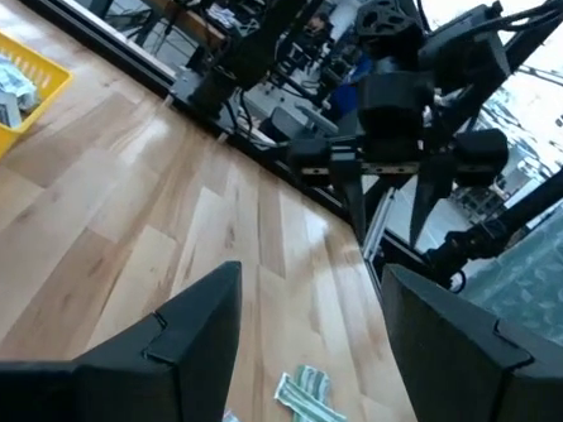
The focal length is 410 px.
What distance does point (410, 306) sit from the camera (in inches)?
3.46

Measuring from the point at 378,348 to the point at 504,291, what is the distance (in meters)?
2.04

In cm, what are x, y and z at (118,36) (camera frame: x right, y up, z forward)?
(-29.8, 32.0, 74.5)

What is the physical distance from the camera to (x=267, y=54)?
2.169ft

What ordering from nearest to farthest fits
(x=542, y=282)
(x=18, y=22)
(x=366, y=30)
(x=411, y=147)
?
(x=411, y=147) → (x=366, y=30) → (x=18, y=22) → (x=542, y=282)

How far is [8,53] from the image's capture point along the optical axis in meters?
0.39

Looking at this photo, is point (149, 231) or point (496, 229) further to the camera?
point (496, 229)

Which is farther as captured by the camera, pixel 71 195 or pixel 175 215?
pixel 175 215

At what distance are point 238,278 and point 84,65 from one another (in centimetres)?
61.8

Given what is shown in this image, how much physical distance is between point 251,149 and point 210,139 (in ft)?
0.27

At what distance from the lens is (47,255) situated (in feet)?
0.98

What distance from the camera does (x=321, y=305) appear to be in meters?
0.51

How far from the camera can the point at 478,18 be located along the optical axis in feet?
1.23

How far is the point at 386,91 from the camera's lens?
346 mm

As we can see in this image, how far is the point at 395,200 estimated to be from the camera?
0.78 m

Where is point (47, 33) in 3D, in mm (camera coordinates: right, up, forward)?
(-347, 263, 602)

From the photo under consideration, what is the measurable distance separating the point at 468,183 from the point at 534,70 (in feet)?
13.87

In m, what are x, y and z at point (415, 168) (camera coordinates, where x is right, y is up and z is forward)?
(0.127, 0.040, 0.390)

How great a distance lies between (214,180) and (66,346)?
14.01 inches

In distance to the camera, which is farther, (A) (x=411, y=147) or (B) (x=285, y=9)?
(B) (x=285, y=9)

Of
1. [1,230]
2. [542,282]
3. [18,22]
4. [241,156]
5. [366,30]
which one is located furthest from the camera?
[542,282]

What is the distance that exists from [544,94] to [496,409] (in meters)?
4.49

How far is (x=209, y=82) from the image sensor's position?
690mm
